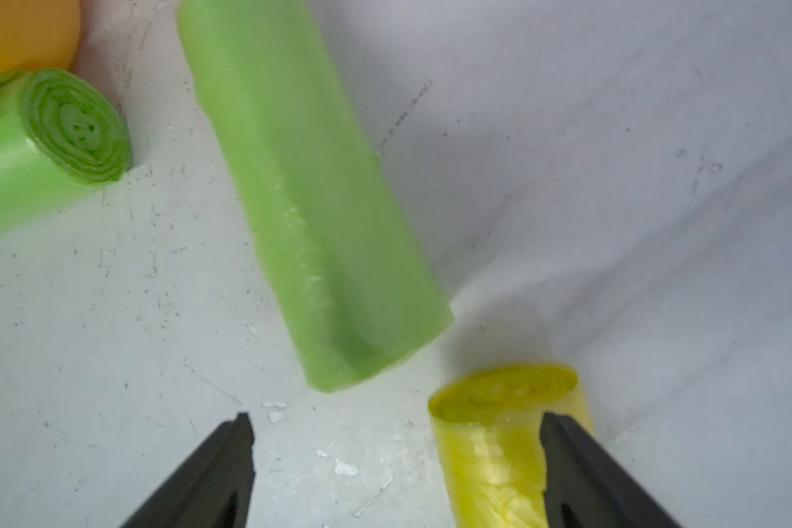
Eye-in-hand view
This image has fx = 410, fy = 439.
1. Given the gripper's current pointing direction, how far ahead of the fingertips is the green roll at pixel 309,181?
A) 10.8 centimeters
B) 5.9 centimeters
C) 19.9 centimeters
B) 5.9 centimeters
2. Checking alignment with the green roll at pixel 309,181: does the arm go left or right?
A) right
B) left
B) left
3. The green roll at pixel 309,181 - up or down from the tool axis in the wrist image?
A) down
B) up
B) up
